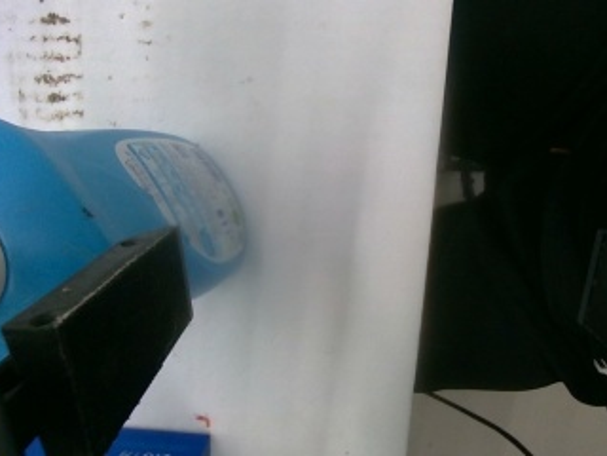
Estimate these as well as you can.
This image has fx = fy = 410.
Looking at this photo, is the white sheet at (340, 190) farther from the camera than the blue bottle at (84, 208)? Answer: yes
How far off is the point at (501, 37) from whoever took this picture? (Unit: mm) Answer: 327 mm
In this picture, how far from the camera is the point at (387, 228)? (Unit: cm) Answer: 26.6 cm
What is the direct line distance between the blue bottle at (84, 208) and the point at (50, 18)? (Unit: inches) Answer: 8.3 in
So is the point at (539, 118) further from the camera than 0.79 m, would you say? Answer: no
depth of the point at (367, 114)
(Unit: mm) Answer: 256 mm
